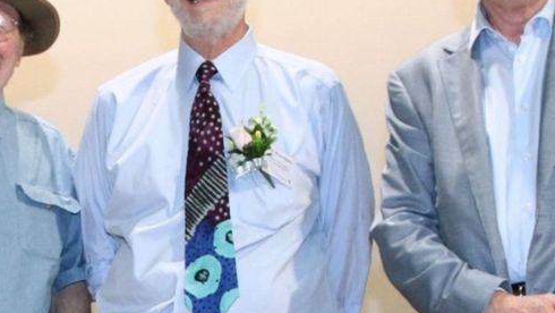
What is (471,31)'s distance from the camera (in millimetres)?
3364

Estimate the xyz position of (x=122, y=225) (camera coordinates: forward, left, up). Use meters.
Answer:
(3.43, 0.39, -0.17)

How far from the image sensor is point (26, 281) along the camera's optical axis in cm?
341

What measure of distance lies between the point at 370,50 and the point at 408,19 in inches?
6.6

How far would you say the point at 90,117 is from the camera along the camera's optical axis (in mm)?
3628

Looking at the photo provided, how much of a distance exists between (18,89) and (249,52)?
1415 millimetres

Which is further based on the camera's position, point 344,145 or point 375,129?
point 375,129

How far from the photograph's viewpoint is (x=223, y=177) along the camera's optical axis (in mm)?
3391

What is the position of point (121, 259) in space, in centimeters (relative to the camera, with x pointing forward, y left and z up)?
(344, 39, -26)

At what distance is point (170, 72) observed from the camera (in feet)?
11.8

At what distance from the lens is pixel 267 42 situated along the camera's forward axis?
4.71 m

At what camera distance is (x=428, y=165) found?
130 inches

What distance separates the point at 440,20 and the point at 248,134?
5.14 feet

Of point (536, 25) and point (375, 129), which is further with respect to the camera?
point (375, 129)

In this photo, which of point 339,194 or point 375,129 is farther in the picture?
point 375,129

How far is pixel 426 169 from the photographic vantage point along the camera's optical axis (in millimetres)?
3297

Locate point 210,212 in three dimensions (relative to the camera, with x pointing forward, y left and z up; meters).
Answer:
(3.35, 0.16, -0.14)

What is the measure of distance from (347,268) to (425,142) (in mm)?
413

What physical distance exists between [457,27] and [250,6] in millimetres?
714

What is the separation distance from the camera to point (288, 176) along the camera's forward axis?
339 cm

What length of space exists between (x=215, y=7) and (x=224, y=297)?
0.74 m
